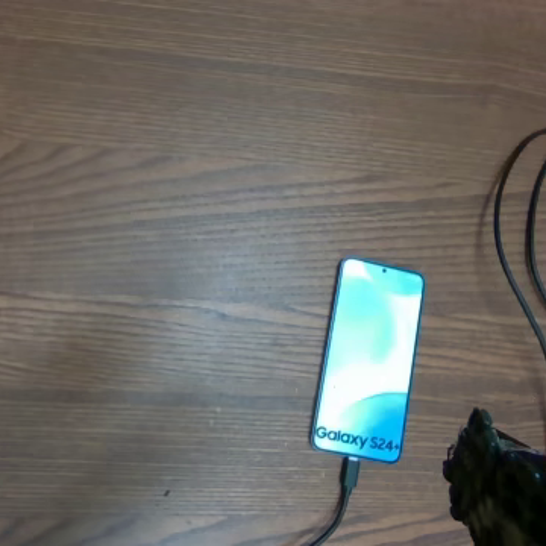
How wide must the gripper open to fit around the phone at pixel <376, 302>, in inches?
Approximately 3.0 in
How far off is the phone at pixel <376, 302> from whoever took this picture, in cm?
Approximately 40.9 cm
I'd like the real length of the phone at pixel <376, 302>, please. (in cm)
Approximately 15.7 cm
